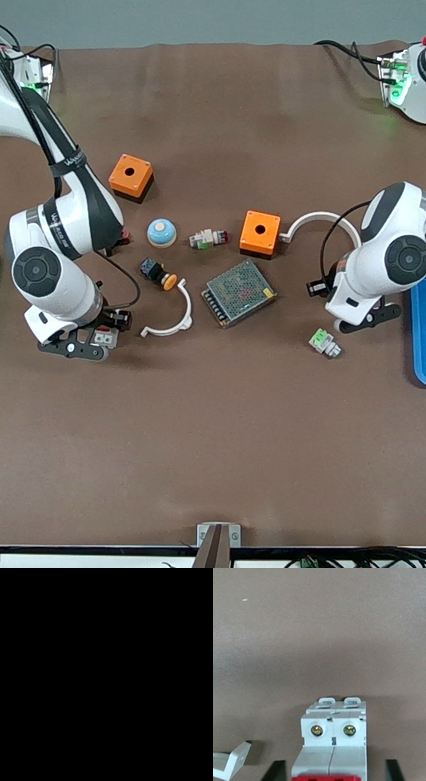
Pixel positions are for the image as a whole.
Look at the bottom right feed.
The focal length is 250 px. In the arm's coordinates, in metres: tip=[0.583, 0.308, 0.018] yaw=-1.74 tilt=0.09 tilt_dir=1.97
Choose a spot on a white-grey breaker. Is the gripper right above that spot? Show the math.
White-grey breaker: at (333, 743)
Going straight down, the gripper lands at: (335, 770)
Error right in the image ≈ 0.003 m
Error up in the image ≈ 0.029 m
Image right, in the arm's axes = (cos(yaw), sin(yaw)) = (cos(-1.74), sin(-1.74)) = (-0.168, -0.986)
Image up, in the arm's axes = (-sin(yaw), cos(yaw)) = (0.986, -0.168)
Move = error right · image right + error up · image up = 0.003 · (-0.168, -0.986) + 0.029 · (0.986, -0.168) = (0.028, -0.008) m
Target = tip + move = (0.583, 0.308) + (0.028, -0.008) = (0.611, 0.300) m
Distance to move = √(0.028² + (-0.008)²) = 0.029 m
Lined up (within 0.02 m)? 0.029 ≥ 0.02, so no
